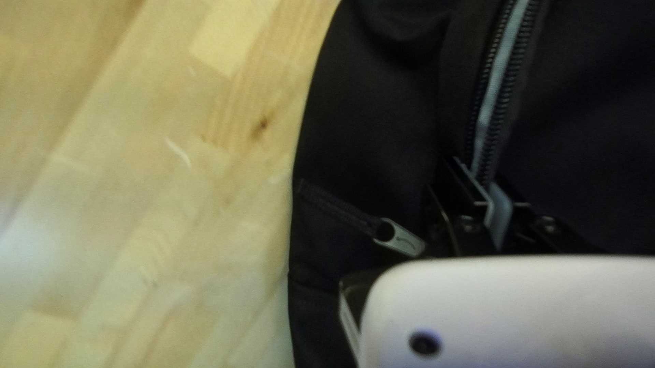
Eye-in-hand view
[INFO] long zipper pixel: [506, 68]
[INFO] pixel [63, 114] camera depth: 18.7 centimetres
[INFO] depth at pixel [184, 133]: 21.4 centimetres
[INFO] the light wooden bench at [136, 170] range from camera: 21.0 centimetres
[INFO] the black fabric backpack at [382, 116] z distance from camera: 20.9 centimetres
